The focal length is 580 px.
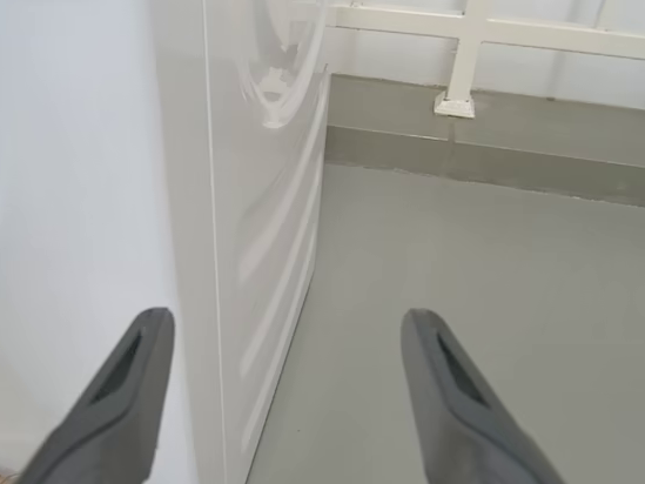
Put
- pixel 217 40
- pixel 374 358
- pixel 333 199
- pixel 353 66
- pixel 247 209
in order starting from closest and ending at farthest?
pixel 217 40, pixel 247 209, pixel 374 358, pixel 333 199, pixel 353 66

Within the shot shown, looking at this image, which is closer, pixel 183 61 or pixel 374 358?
pixel 183 61

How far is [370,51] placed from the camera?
1021mm

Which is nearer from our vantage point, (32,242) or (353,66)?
(32,242)

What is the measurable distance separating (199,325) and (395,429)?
1.160 feet

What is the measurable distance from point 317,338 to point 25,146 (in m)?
0.480

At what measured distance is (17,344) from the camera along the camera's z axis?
0.287 m

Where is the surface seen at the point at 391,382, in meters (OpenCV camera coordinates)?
(0.071, 0.149, 0.621)

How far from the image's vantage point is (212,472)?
36.2 centimetres

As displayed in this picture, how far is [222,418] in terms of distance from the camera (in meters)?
0.359

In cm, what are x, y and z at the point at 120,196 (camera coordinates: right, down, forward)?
(-8.0, -1.8, 21.9)

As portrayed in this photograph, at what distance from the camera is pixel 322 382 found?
0.609 m

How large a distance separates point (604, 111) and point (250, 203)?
36.16 inches

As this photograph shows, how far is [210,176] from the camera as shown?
0.854 feet

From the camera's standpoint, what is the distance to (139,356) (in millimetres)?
79

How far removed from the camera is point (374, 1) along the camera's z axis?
96.7 centimetres

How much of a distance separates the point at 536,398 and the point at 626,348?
14.9 cm

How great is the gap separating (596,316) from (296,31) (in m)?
0.535

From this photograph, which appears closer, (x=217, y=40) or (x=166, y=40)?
(x=166, y=40)

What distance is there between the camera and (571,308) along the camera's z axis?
736 mm

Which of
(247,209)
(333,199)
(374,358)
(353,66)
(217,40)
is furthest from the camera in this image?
(353,66)

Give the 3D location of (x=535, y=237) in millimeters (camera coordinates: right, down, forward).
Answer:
(298, -6, 844)

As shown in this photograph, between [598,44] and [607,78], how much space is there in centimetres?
13.9
